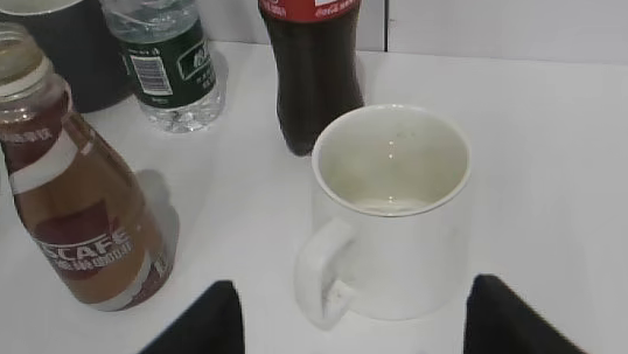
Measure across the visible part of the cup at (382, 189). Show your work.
Real span ≈ 11.4 cm
Edge pixels: (382, 105), (382, 319)
Span in the image = 319 − 105 = 214 px
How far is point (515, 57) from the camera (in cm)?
46.3
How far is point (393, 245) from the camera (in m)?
0.26
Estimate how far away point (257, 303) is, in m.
0.32
